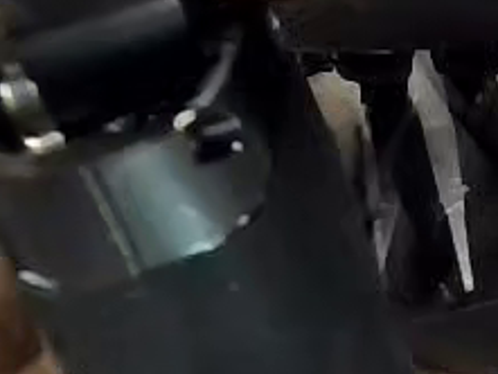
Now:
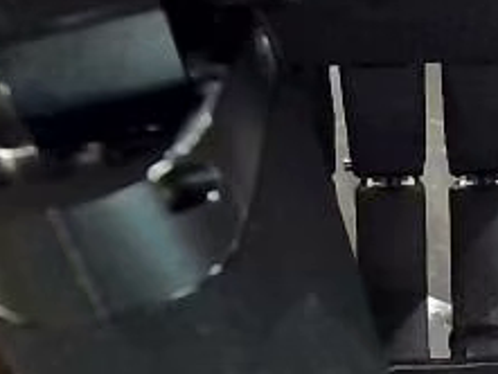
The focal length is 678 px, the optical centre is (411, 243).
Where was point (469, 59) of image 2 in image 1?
on the gripper
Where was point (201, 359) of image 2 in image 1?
on the gripper
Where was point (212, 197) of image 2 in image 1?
on the gripper
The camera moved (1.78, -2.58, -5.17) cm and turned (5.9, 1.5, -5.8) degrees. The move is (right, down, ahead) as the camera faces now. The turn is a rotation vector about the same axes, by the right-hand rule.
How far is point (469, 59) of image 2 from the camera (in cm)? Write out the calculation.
Same point in image 1: it moves with the camera, so can't triangulate
Estimated depth: about 7.2 cm
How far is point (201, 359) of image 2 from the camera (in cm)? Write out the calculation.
Same point in image 1: it moves with the camera, so can't triangulate
Estimated depth: about 5.7 cm
